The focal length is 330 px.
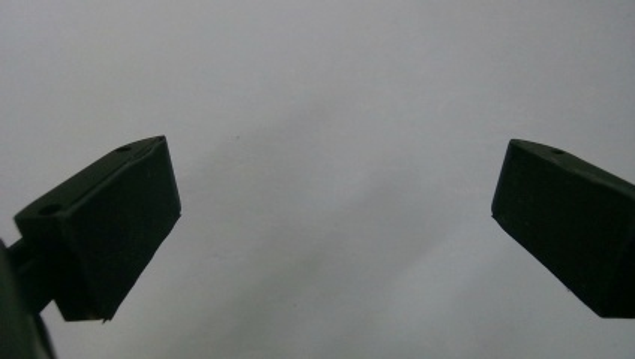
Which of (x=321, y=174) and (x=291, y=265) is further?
(x=321, y=174)

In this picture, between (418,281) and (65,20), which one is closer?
(418,281)

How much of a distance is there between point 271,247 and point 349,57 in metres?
0.140

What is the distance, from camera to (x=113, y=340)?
5.48 inches

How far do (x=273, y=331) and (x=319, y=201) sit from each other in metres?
0.066

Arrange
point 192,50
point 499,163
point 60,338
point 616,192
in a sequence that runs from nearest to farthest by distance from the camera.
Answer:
point 616,192, point 60,338, point 499,163, point 192,50

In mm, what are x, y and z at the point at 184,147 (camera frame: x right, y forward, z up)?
(-76, 187, 19)

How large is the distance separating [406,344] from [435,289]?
0.028 m

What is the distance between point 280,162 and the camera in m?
0.183

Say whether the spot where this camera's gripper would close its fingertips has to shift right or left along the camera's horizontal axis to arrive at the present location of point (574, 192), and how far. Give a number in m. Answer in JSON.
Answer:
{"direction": "right", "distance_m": 0.049}

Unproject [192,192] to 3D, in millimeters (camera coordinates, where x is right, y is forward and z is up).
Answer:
(-67, 173, -7)

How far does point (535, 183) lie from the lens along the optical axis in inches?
3.10

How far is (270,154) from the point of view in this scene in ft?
0.606

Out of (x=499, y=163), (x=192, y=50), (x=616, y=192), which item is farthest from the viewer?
(x=192, y=50)

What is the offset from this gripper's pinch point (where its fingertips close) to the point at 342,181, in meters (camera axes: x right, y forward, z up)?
(0.009, 0.070, -0.006)

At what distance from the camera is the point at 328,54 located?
0.224 meters

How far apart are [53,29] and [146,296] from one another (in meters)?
0.217

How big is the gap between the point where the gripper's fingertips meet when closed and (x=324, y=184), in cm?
6.9

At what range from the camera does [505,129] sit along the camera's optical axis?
195 millimetres

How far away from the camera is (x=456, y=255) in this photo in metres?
0.159

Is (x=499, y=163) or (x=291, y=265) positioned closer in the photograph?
(x=291, y=265)

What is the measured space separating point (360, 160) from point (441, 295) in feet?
0.262

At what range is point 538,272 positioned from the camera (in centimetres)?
15.5

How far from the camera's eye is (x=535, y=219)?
7.9cm

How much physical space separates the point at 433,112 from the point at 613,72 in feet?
0.433

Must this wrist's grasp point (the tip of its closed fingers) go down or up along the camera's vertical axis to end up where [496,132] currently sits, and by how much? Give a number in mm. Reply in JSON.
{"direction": "up", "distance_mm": 24}

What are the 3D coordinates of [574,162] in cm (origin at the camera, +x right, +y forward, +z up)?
(5.8, 7.3, 0.4)
